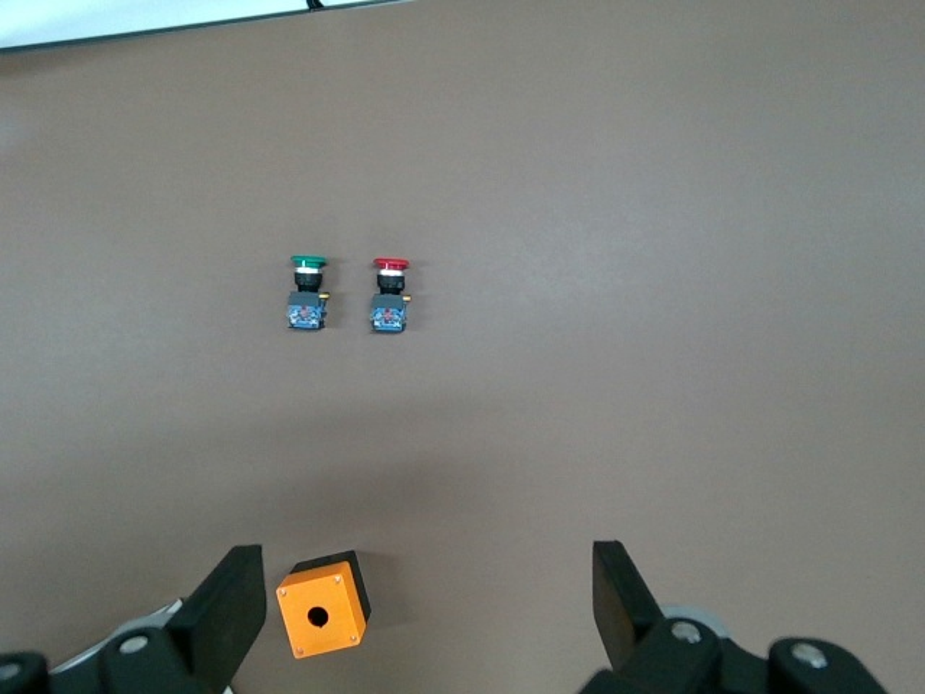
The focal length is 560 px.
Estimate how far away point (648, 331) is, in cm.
61.4
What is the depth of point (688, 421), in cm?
61.8
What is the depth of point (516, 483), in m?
0.629
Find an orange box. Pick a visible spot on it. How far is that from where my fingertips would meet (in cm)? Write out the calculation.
Where the fingertips would meet: at (429, 553), depth ≈ 16.4 cm
Orange box: at (323, 599), depth ≈ 58.0 cm
Ahead = object depth - fingertip depth = 58.0 - 16.4 = 41.6 cm
Right of the fingertips ≈ -13.8 cm
Down from the fingertips ≈ 20.1 cm
Total distance = √(ahead² + right² + down²) = √(41.6² + (-13.8)² + 20.1²) = 48.2 cm
